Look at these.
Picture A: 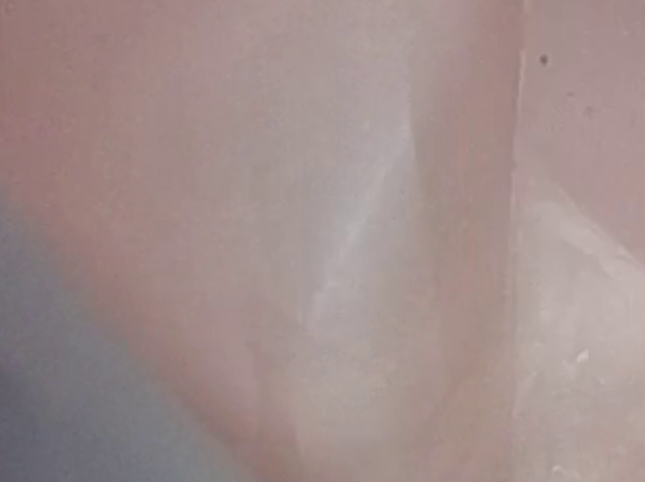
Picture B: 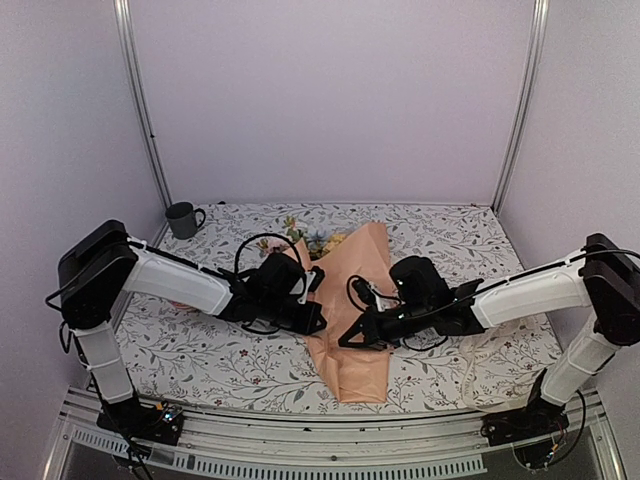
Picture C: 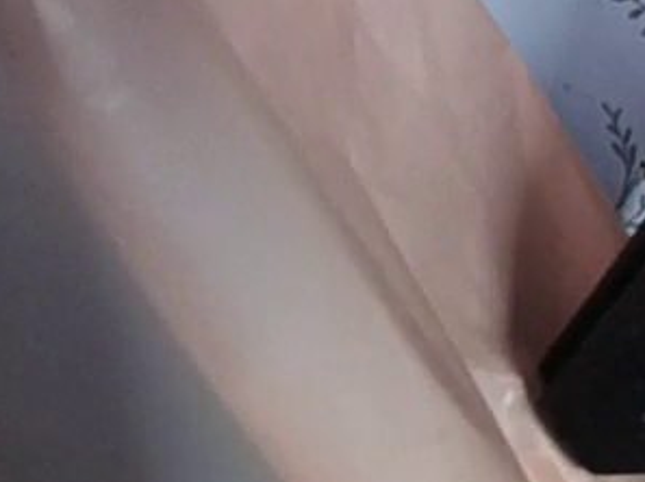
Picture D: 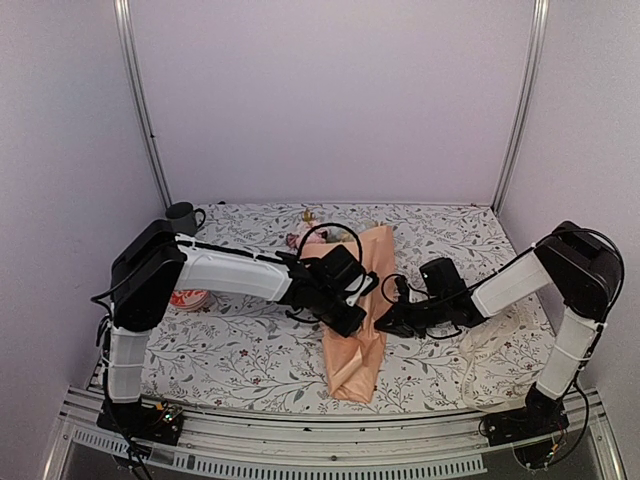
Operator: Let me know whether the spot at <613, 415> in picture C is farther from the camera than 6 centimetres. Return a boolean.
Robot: true
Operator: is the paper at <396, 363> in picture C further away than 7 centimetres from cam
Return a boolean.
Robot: true
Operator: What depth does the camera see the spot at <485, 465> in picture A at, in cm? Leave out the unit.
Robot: 10
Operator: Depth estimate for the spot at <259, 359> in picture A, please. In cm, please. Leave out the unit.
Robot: 9
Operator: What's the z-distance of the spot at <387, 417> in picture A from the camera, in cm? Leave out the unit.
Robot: 9
